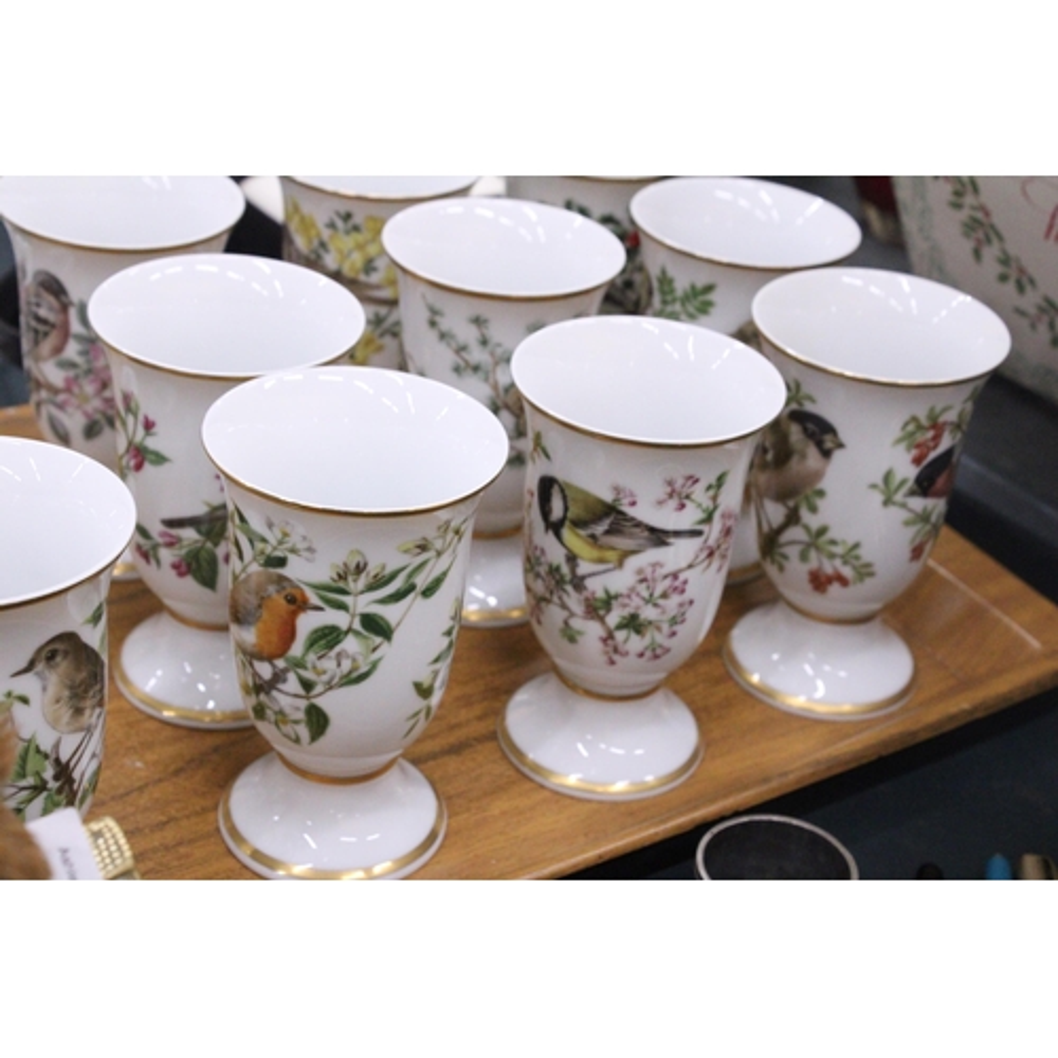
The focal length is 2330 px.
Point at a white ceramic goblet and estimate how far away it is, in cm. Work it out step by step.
Location: (343, 604)
Endpoints: (326, 874), (356, 367)
Apparent size = √((356 - 326)² + (874 - 367)²) = 508 px
Physical size ≈ 14.1 cm
Distance from the camera = focal length · physical size / apparent size = 2330 · 14.1 / 508 = 64.7 cm
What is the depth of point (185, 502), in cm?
68.3
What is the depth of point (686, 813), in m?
0.709
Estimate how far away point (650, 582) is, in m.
0.681
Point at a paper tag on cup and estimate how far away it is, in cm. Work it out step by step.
Location: (66, 847)
Endpoints: (45, 815), (87, 881)
Apparent size = √((87 - 45)² + (881 - 815)²) = 78 px
Physical size ≈ 1.8 cm
Distance from the camera = focal length · physical size / apparent size = 2330 · 1.8 / 78 = 53.8 cm
